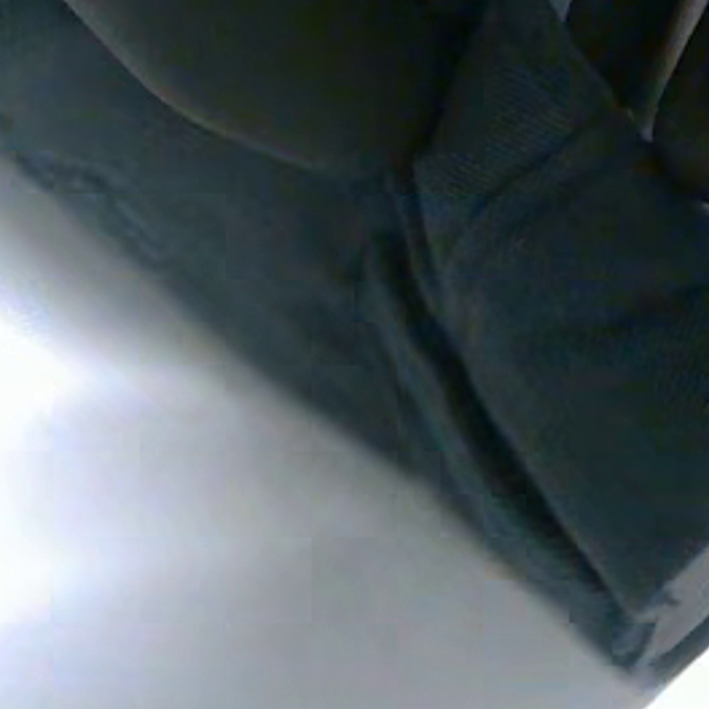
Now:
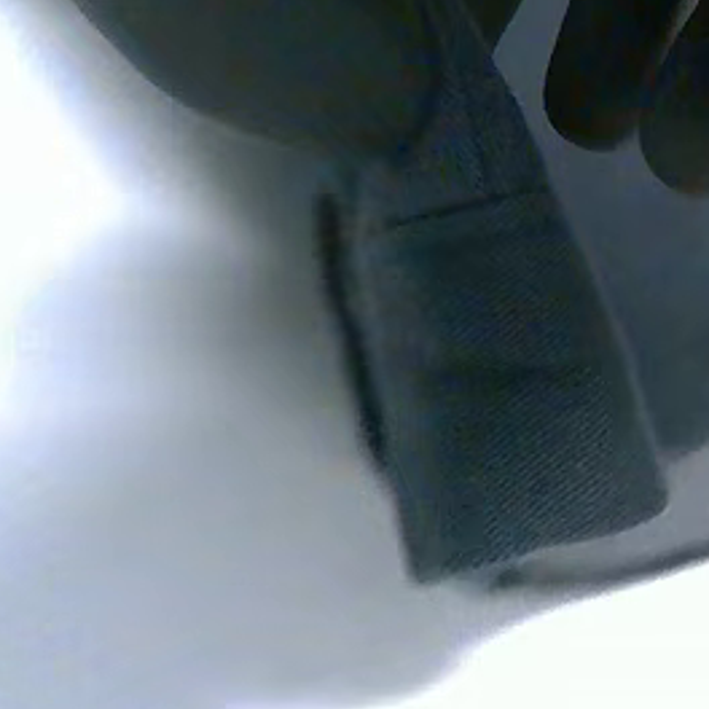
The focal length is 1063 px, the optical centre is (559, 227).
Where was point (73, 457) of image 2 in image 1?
[36, 666]
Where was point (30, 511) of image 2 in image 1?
out of view
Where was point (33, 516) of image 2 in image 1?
out of view
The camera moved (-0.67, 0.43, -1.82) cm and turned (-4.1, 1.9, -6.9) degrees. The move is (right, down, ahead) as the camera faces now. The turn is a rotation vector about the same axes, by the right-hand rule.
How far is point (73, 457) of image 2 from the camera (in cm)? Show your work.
Same point in image 1: (36, 666)
Lens distortion: too large to triangulate
Depth ≈ 15.5 cm
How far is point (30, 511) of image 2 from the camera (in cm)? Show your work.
Same point in image 1: out of view, so can't triangulate
Depth ≈ 14.8 cm
